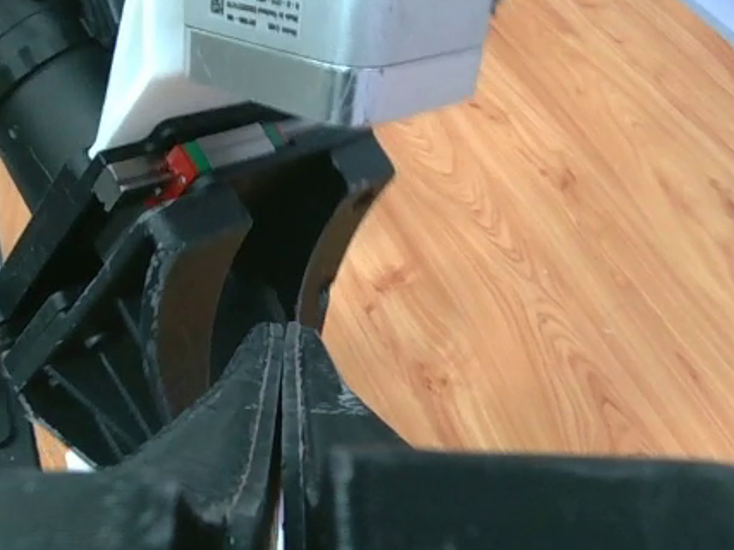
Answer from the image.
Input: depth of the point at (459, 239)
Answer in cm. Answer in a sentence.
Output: Along the camera's viewing axis, the point at (459, 239) is 60.2 cm out.
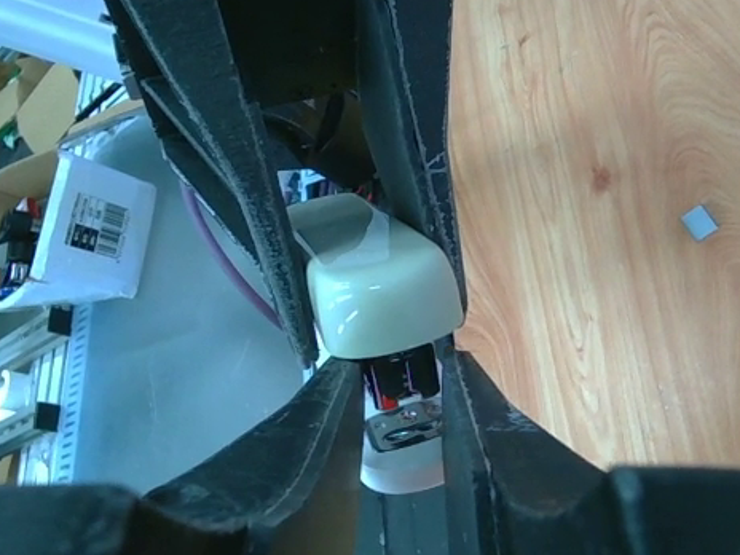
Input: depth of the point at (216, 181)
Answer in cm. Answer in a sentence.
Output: Along the camera's viewing axis, the point at (216, 181) is 17.7 cm out.
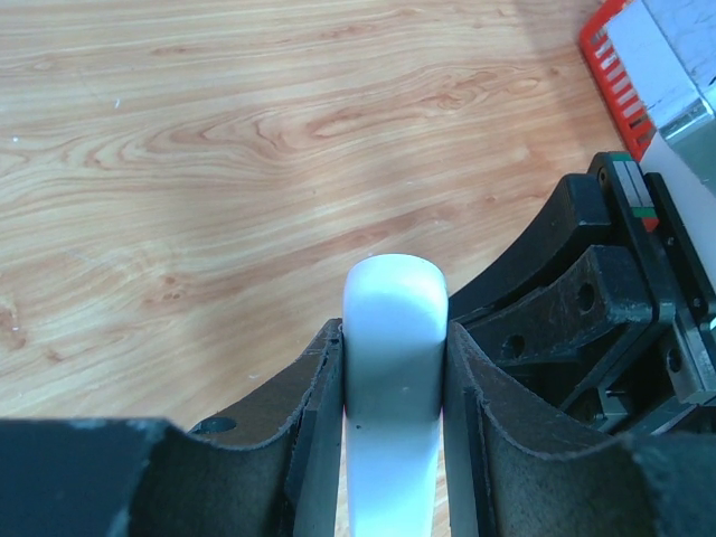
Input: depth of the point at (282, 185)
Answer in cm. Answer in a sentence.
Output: Along the camera's viewing axis, the point at (282, 185) is 37.4 cm out.
